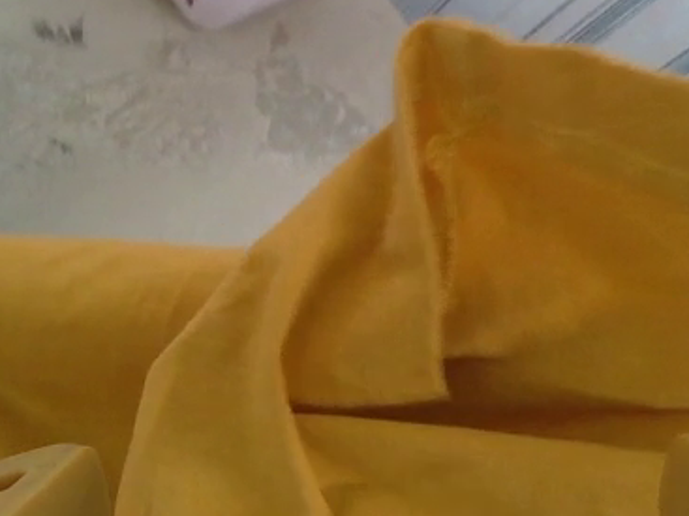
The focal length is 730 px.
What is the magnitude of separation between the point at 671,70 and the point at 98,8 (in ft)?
1.510

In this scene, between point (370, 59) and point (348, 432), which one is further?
point (370, 59)

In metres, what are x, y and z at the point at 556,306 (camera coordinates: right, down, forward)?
(0.037, 0.008, 0.127)

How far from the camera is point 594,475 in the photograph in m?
0.124

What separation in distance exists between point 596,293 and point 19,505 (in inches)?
3.62

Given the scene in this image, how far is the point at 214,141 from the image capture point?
0.430 meters

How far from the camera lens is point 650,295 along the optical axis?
121 millimetres

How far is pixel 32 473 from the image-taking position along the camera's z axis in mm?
85

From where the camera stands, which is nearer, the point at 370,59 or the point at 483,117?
the point at 483,117

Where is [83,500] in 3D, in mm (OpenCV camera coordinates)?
(-32, 29, 92)

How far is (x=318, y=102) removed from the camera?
19.92 inches

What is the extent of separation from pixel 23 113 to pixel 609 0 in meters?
0.478

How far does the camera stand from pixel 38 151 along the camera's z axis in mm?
356

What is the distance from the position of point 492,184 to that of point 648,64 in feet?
1.827

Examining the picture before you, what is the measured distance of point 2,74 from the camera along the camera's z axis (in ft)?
1.186

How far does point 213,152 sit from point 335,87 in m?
0.137

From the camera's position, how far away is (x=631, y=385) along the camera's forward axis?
0.410 feet

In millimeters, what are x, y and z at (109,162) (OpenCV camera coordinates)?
(-120, -50, 378)

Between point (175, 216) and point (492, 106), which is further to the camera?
point (175, 216)

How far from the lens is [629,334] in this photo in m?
0.124

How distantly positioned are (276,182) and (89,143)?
0.115 m

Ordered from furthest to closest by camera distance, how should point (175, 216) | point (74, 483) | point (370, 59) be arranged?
point (370, 59)
point (175, 216)
point (74, 483)

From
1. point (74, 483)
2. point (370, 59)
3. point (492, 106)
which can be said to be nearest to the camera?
point (74, 483)
